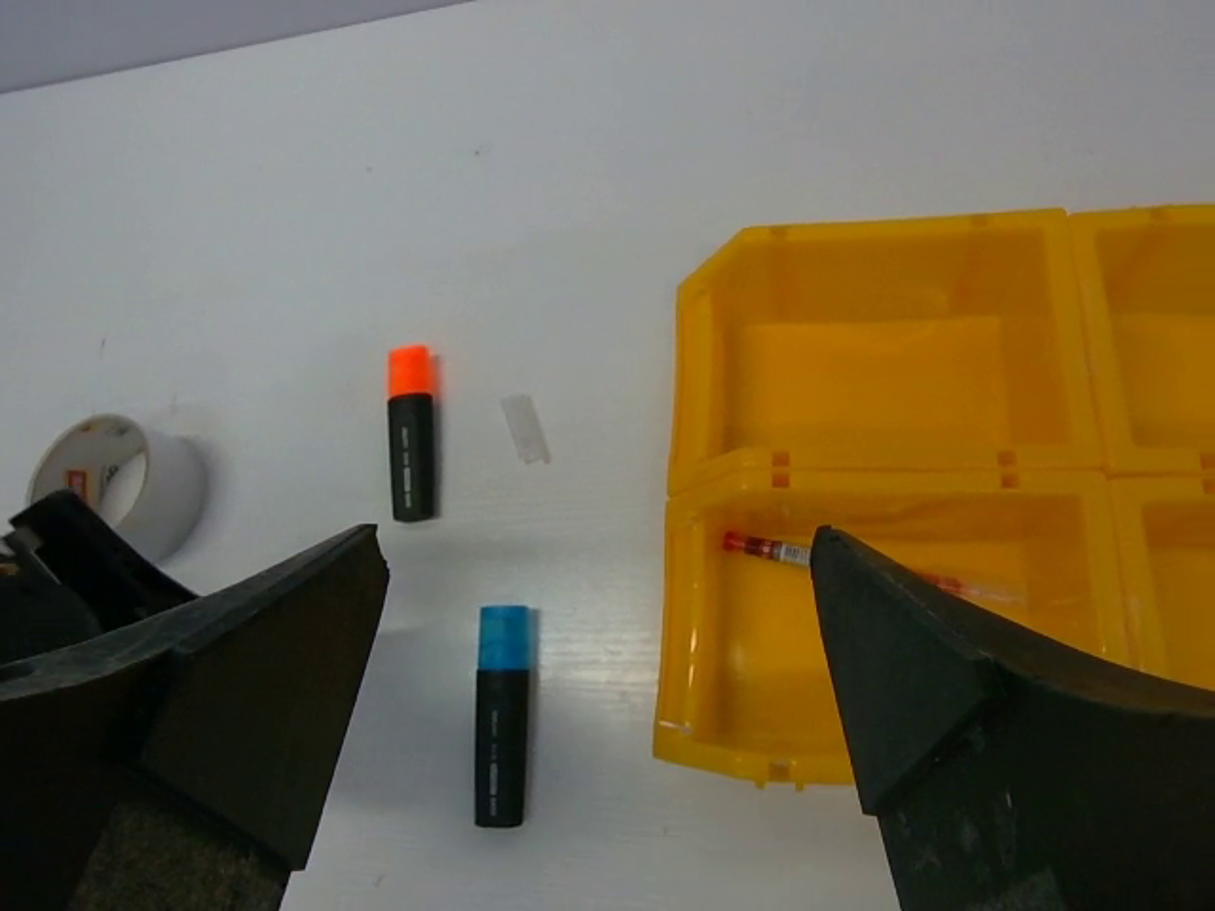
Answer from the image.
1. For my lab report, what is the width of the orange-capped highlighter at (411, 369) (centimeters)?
About 2.6 centimetres.
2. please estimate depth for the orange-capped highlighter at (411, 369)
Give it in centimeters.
The camera is 43.9 centimetres from the orange-capped highlighter at (411, 369).
